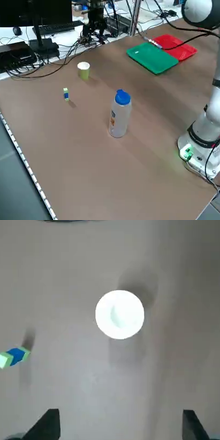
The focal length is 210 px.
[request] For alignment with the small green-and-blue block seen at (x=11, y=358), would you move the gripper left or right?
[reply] left
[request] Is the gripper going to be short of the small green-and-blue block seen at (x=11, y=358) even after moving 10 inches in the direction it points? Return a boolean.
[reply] False
